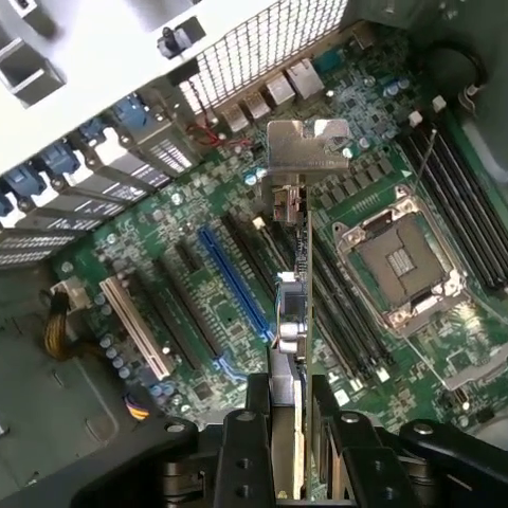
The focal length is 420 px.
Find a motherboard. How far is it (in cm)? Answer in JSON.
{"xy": [441, 323], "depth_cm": 31.8}
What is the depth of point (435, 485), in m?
0.09
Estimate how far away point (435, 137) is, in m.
0.31
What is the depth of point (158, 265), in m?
0.31
